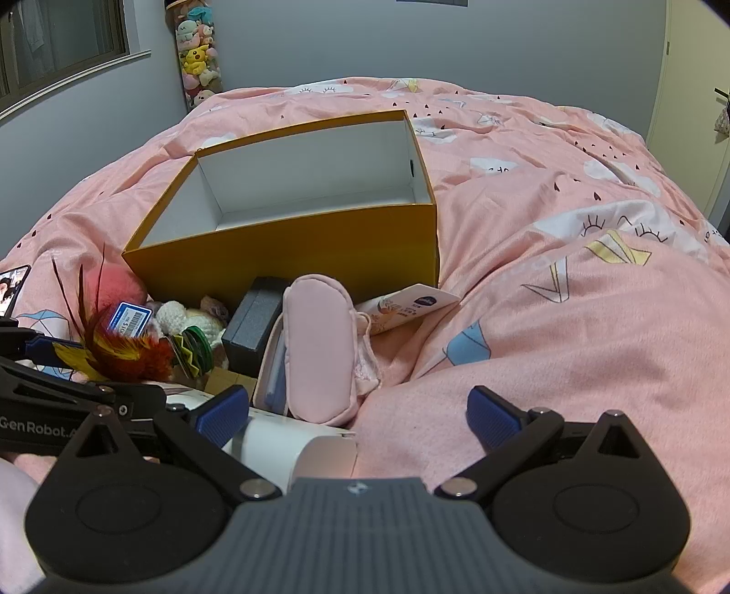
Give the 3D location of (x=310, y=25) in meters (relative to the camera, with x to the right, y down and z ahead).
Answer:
(-0.294, -1.725, 1.552)

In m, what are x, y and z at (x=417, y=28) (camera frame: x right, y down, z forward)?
(0.349, -1.659, 1.515)

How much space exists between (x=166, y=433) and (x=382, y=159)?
0.43 metres

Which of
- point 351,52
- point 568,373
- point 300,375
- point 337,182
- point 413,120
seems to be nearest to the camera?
point 568,373

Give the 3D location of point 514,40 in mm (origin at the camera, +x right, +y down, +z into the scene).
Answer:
(943, -1618, 1443)

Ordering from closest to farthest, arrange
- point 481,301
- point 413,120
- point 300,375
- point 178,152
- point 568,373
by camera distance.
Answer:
point 568,373
point 300,375
point 481,301
point 178,152
point 413,120

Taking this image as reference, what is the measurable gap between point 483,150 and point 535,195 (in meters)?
0.33

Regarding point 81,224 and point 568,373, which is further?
point 81,224

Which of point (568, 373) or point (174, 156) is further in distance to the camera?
point (174, 156)

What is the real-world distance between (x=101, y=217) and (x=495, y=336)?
448 mm

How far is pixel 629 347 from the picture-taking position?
0.13 m

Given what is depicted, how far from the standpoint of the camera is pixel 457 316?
259 mm

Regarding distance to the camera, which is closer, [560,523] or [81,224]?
[560,523]

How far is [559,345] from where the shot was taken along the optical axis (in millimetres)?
162

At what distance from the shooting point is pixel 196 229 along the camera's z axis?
1.373ft

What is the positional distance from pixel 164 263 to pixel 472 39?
216.6 centimetres

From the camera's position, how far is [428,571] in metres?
0.04

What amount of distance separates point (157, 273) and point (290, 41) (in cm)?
212.1

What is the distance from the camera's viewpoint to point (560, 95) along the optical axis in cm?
161.5

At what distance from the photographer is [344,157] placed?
424 mm

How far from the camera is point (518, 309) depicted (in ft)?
0.66

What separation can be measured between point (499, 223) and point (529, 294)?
170 millimetres

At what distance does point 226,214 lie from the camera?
1.598ft
